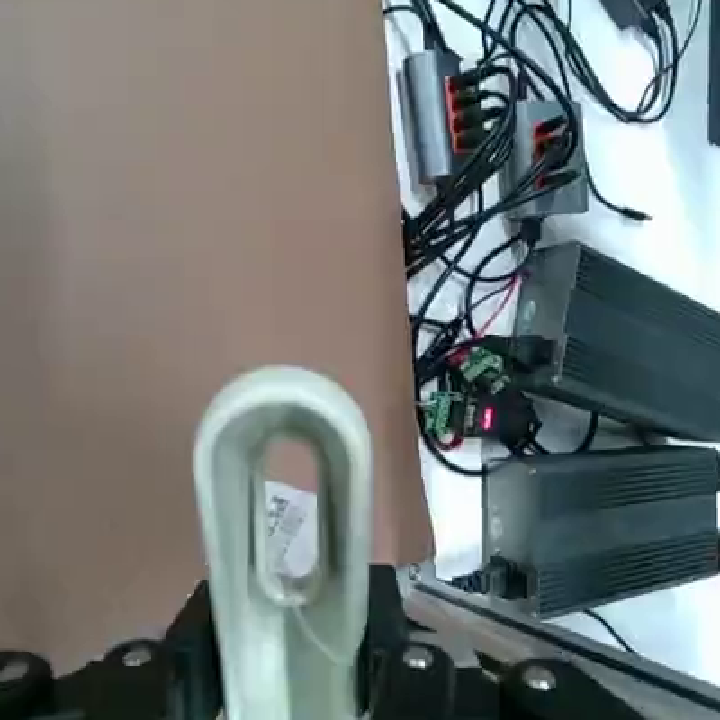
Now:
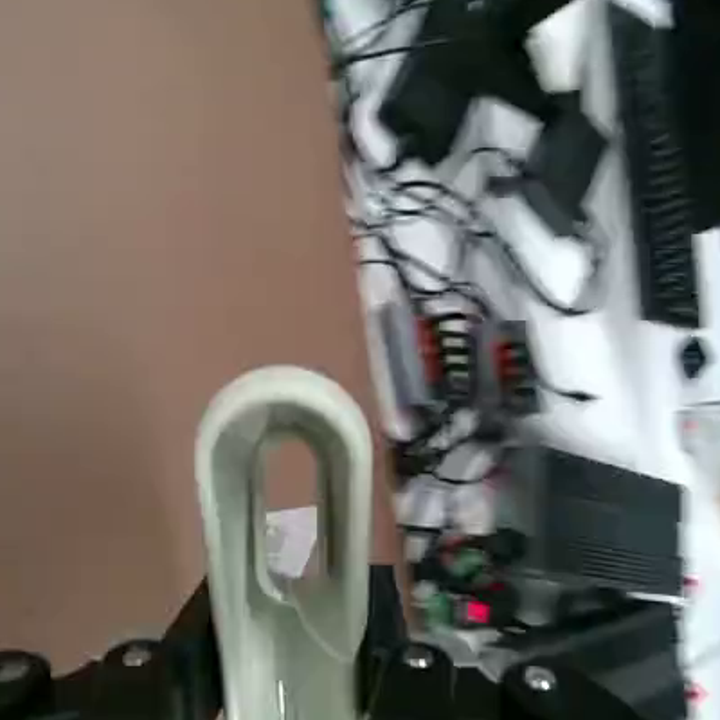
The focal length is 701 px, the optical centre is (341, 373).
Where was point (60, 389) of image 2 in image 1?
[8, 81]
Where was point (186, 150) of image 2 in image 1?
out of view
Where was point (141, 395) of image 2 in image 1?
[107, 106]
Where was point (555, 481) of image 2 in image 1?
[591, 284]
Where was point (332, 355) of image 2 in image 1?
[340, 106]
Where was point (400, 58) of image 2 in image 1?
out of view
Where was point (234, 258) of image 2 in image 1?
out of view
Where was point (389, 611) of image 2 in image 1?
on the gripper
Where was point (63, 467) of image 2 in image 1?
[9, 171]
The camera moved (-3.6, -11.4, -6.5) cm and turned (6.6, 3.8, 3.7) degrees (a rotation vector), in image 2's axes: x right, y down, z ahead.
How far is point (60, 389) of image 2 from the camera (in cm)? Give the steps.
Match in image 1: (8, 81)
Lens distortion: small
With the camera's turn undone = (8, 81) rotated by (-6.6, -3.8, -3.7) degrees = (-52, 187)
Disparity in y = 187 - 389 = -202 px
Pixels from centre = 187 - 373 = -186 px
Depth = (focal length × move down - pixels from centre × move ahead) / disparity = (701 × (-11.4) - (-186) × (-6.5)) / (-202) = (-7991.4 - 1209) / (-202) = -9200.4 / (-202) = 45.5 cm
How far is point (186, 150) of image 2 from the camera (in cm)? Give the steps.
Match in image 1: out of view, so can't triangulate
Depth by eye ≈ 52.6 cm
